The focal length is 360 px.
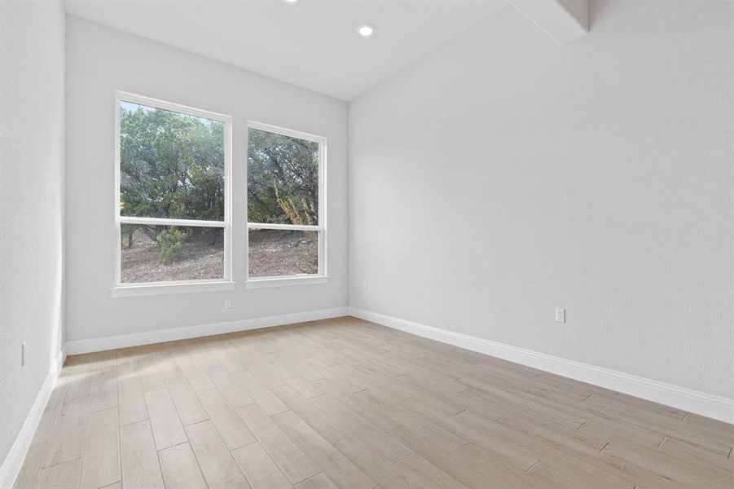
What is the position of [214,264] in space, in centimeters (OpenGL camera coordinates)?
(-172, -23, -401)

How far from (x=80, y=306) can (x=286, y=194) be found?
94.6 inches

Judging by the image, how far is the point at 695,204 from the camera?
2154 mm

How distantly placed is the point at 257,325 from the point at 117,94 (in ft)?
9.05

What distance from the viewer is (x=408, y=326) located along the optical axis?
4.05 meters

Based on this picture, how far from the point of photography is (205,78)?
3.89 metres

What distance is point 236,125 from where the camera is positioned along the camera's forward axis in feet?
13.5

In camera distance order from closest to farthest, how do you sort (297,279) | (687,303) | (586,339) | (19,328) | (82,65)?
(19,328) → (687,303) → (586,339) → (82,65) → (297,279)

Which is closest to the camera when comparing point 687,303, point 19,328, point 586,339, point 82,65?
point 19,328

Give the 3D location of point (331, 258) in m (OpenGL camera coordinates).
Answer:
(-0.48, -0.20, -4.89)

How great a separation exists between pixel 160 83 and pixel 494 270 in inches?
149

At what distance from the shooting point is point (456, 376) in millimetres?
2715

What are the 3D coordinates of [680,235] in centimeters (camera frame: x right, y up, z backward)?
(195, 5, -221)

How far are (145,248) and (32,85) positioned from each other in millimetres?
1921

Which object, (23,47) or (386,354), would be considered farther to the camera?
(386,354)

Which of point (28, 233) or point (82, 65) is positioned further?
point (82, 65)

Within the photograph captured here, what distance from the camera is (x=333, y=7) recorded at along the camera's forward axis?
10.1ft

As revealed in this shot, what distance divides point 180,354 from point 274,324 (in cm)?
125

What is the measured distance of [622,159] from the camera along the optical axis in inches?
96.2

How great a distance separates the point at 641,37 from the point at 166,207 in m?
4.26

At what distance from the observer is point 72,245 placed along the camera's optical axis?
3.16m

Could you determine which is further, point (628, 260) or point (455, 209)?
point (455, 209)

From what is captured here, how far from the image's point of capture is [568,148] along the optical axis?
2.72 m
